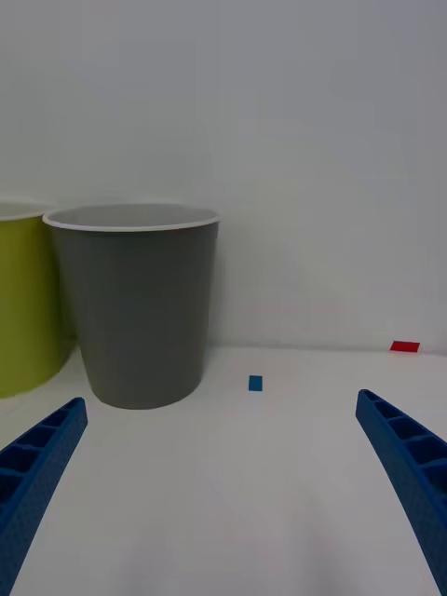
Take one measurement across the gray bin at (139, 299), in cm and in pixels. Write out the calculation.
Physical size: about 28.3 cm
Edge pixels: (131, 204), (131, 408)
Size in pixels = 408 - 204 = 204 px
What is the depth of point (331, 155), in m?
0.495
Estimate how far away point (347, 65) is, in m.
0.454
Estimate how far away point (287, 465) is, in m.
0.372
